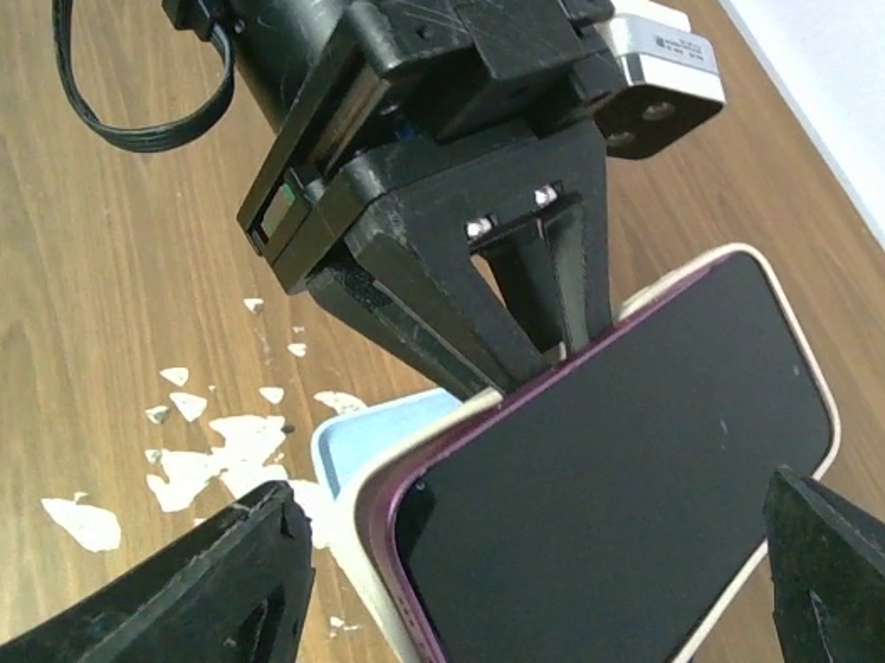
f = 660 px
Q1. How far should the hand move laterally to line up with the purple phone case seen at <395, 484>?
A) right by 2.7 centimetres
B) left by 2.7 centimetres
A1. B

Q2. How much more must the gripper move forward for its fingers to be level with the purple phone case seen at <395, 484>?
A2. 2.3 centimetres

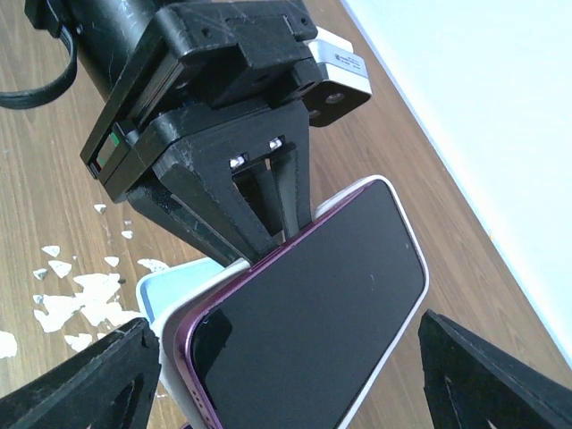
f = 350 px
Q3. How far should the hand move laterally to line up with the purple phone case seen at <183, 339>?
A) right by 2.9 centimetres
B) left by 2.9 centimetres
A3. B

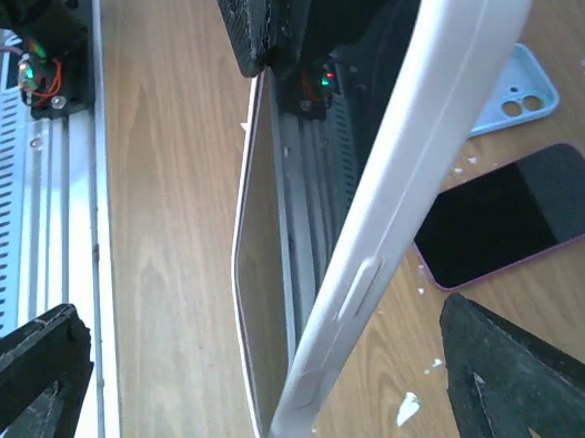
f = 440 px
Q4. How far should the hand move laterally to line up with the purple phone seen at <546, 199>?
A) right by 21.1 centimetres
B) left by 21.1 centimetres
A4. A

